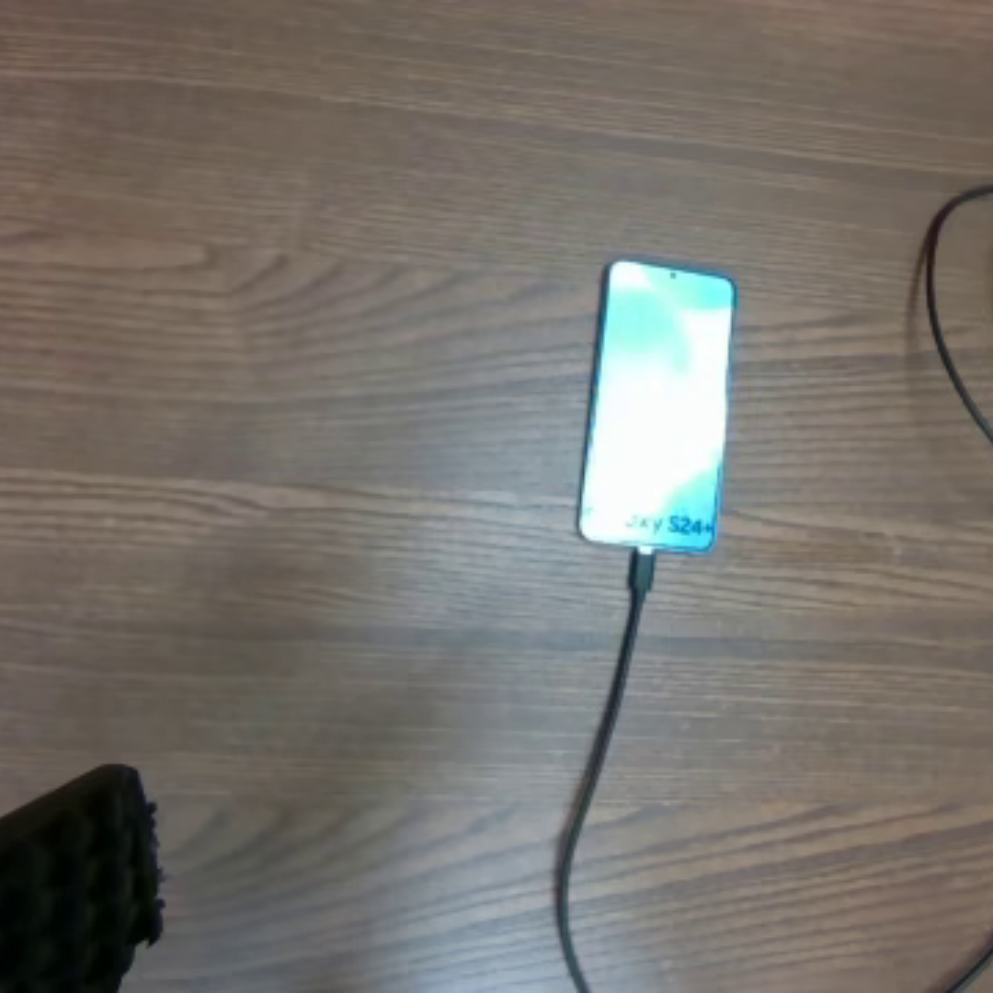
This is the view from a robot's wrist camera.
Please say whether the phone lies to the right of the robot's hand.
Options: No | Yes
Yes
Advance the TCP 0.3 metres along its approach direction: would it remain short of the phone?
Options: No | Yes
Yes
